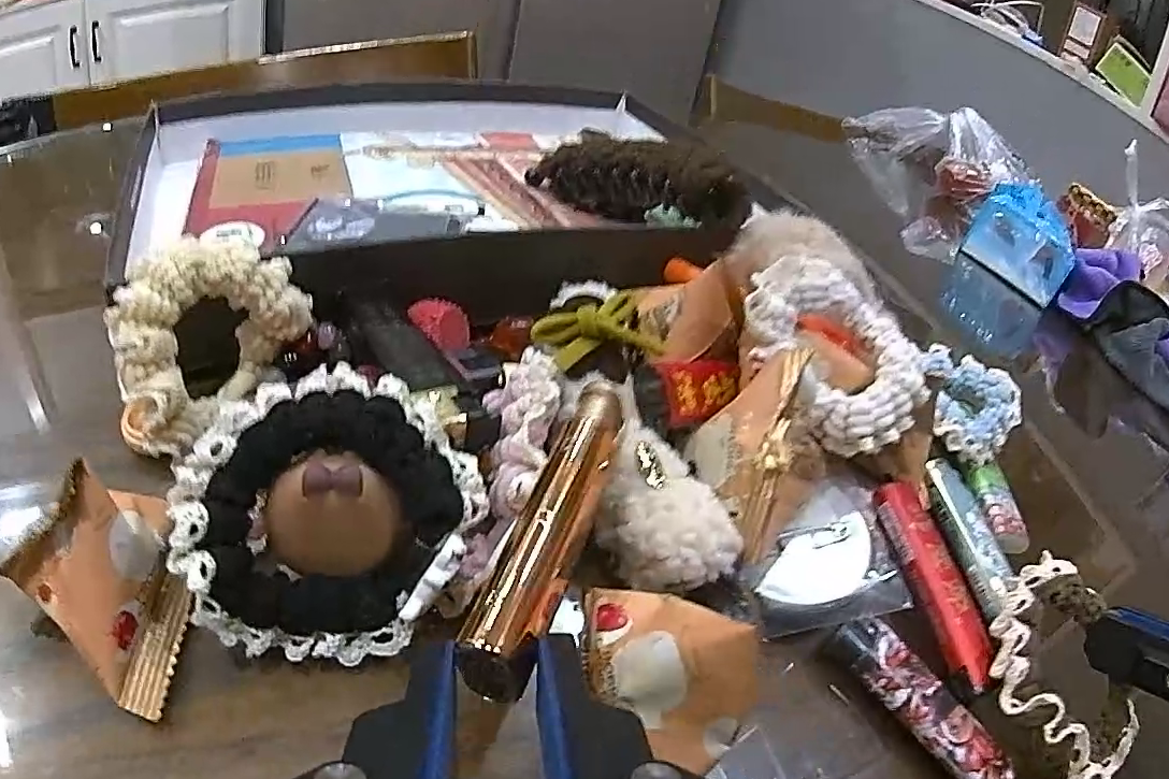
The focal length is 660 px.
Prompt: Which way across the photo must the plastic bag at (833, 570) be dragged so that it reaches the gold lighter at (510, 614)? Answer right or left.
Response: Left

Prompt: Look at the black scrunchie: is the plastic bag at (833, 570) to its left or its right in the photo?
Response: Right

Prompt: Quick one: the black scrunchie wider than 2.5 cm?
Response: Yes

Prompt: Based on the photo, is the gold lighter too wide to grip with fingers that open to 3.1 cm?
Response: No

